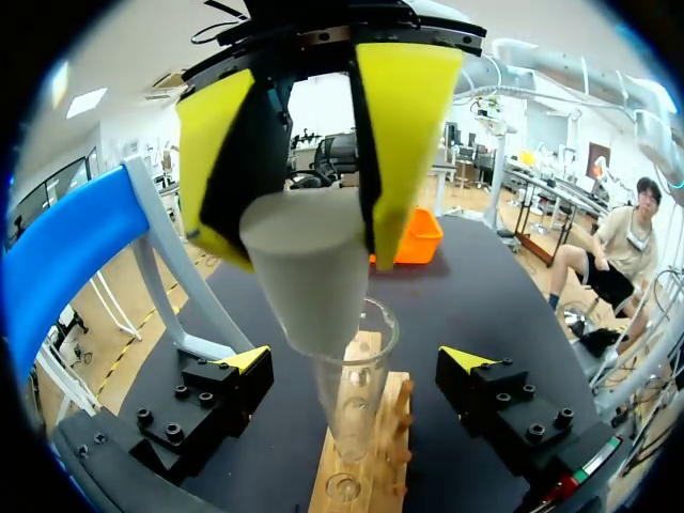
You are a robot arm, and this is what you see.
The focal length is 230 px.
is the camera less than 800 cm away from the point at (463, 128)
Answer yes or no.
Yes.
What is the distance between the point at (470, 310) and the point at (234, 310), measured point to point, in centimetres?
38.8 cm.
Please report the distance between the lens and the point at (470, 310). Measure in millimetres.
326 mm.
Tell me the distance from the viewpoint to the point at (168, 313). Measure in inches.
8.9 in.
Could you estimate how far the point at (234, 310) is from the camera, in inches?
13.3 in.
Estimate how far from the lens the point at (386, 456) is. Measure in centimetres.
15.7 cm.
